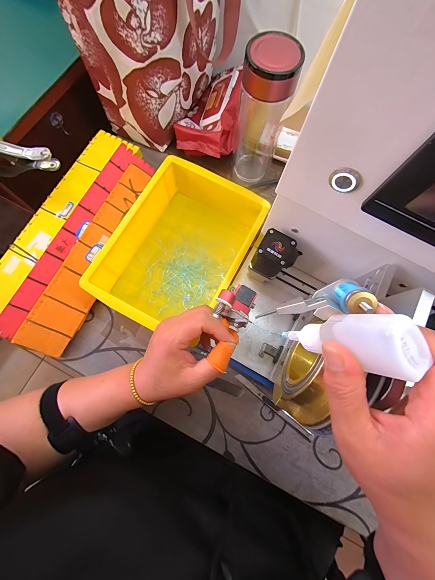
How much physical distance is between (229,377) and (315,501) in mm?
202

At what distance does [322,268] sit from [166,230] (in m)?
0.262

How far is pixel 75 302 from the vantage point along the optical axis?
1.232 feet

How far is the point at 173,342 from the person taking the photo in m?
0.239

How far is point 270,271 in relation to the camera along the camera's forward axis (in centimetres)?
34.8

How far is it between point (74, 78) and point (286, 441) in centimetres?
69.7

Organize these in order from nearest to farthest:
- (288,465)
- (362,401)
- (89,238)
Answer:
(362,401) < (288,465) < (89,238)

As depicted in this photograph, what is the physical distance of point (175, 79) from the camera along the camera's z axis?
14.79 inches

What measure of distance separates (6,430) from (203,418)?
0.774 ft

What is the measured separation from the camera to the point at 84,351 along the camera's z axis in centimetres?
37.9

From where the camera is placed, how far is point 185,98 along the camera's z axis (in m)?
0.417

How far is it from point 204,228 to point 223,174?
4.94 inches

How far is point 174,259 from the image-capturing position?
413 millimetres

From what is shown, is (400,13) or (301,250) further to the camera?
(301,250)

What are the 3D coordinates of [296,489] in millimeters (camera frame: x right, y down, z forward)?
(110, 279, 340)

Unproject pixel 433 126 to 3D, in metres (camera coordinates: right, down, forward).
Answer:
(0.113, -0.085, 0.127)

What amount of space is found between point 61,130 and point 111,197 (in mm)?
220

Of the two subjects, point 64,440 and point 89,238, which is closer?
point 64,440

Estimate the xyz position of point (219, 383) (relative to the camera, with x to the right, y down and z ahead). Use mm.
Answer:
(3, 142, 371)

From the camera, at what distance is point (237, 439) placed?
1.164ft

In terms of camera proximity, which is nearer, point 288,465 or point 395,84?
point 395,84

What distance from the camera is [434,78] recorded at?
11.2 cm

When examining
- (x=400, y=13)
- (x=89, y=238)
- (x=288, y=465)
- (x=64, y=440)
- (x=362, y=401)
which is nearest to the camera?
(x=400, y=13)
